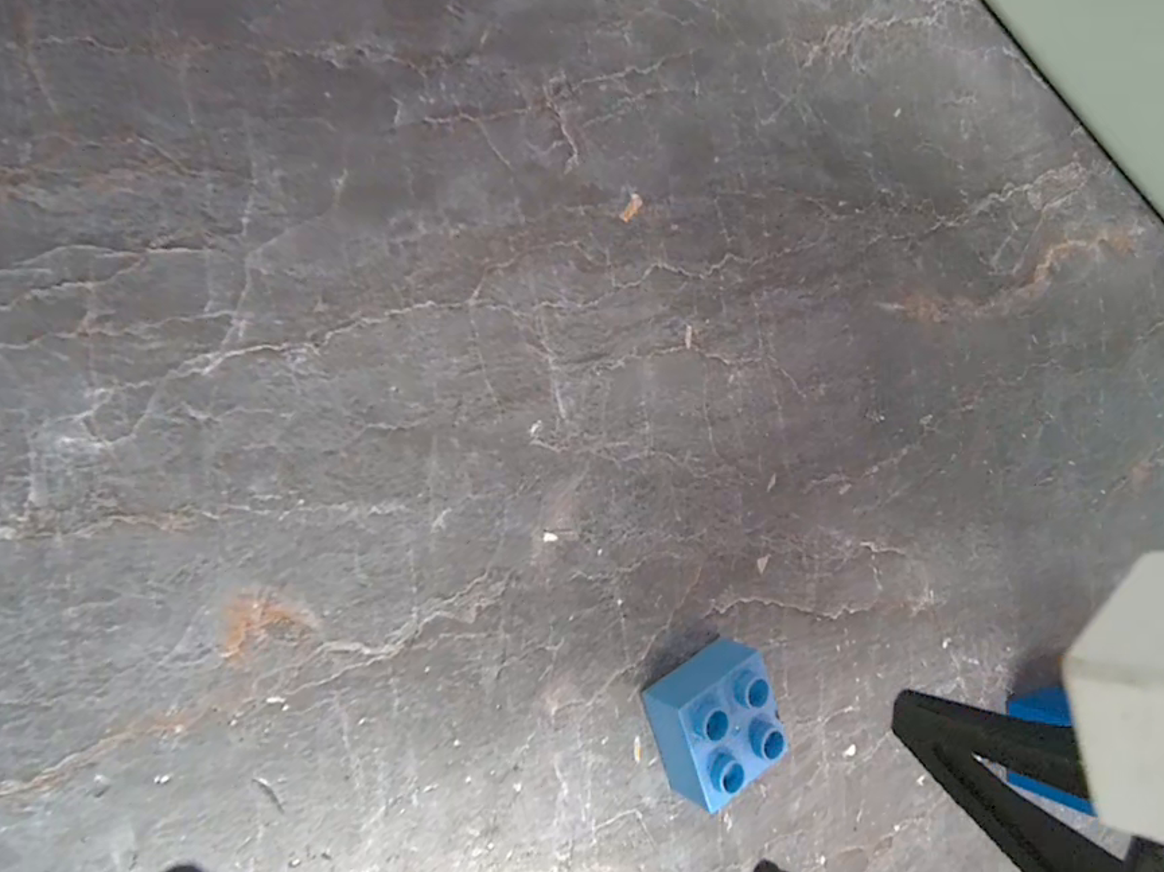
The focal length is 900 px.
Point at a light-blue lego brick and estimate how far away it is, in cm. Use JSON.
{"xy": [715, 715], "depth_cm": 25.1}
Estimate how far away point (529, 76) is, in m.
0.235
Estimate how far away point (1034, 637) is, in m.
0.369
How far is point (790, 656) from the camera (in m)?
0.292
